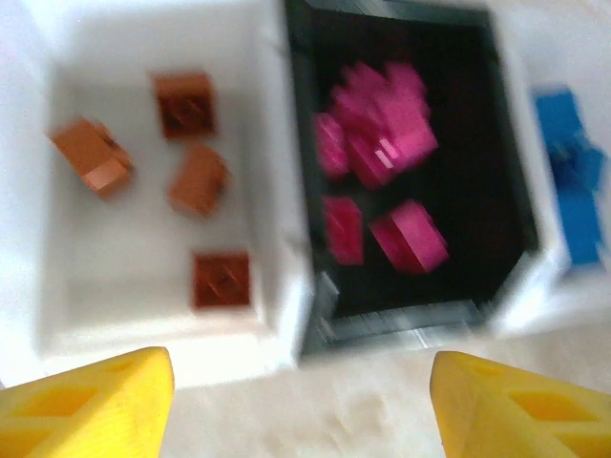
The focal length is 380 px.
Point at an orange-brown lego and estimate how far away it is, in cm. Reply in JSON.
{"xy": [185, 95], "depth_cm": 20.2}
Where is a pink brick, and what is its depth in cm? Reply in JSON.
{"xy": [408, 236], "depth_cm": 21.5}
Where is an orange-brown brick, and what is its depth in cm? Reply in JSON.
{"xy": [198, 186], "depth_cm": 19.4}
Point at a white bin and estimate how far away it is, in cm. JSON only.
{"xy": [96, 271], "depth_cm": 20.1}
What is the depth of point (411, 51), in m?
0.218
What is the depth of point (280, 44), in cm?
16.7
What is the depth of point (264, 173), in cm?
17.8
